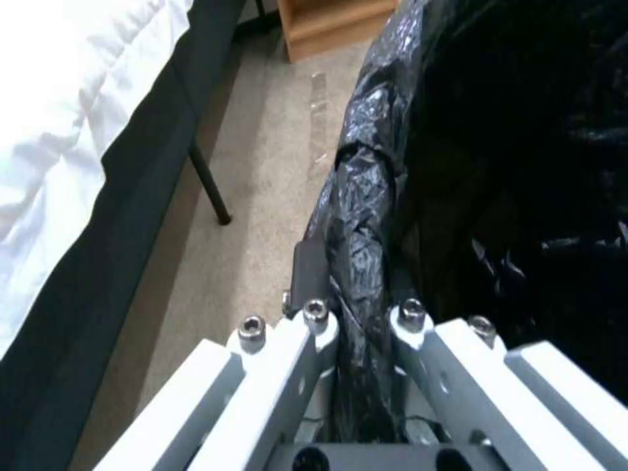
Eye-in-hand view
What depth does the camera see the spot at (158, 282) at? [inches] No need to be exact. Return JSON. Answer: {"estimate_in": 27}
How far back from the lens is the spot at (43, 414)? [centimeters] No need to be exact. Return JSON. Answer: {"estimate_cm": 26}
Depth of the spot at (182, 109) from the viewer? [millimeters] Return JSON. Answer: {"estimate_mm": 556}
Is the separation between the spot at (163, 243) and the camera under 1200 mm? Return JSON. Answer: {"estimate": true}
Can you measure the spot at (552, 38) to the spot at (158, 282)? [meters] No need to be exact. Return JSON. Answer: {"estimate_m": 0.71}
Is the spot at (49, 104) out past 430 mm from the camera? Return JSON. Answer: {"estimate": false}
